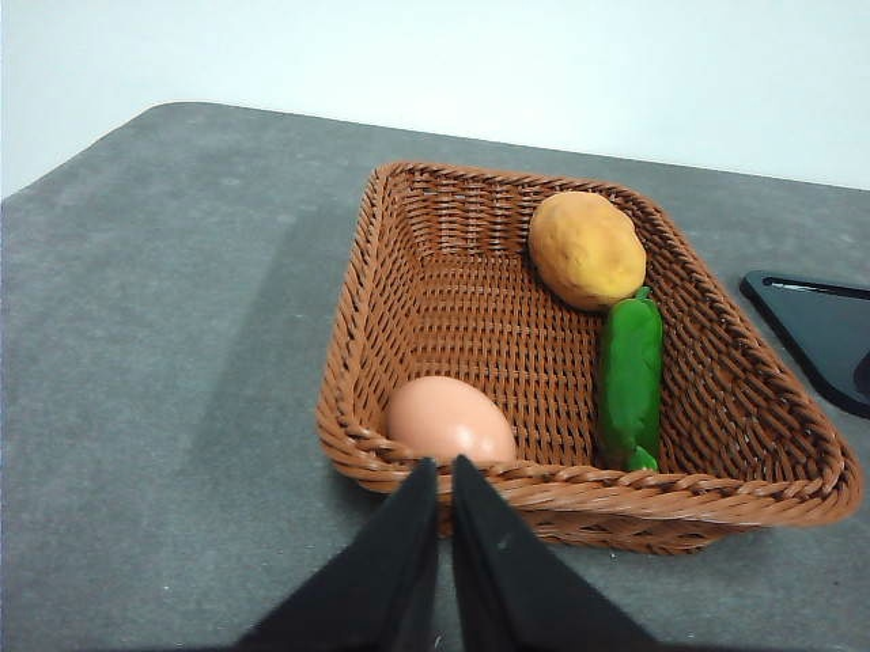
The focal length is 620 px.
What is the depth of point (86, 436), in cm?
26.8
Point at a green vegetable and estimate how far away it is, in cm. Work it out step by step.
Location: (630, 381)
Endpoints: (600, 377), (660, 379)
Apparent span = √((660 − 600)² + (379 − 377)²) = 60 px
Actual span ≈ 2.8 cm
Distance = focal length × actual span ÷ apparent span = 620 × 2.8 ÷ 60 = 28.9 cm
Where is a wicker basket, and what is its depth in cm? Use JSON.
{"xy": [445, 298], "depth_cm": 38.4}
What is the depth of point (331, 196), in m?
0.519
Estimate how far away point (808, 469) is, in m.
0.226
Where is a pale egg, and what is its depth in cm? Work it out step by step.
Location: (442, 417)
Endpoints: (387, 414), (508, 423)
Apparent span = √((508 − 387)² + (423 − 414)²) = 121 px
Actual span ≈ 4.8 cm
Distance = focal length × actual span ÷ apparent span = 620 × 4.8 ÷ 121 = 24.6 cm
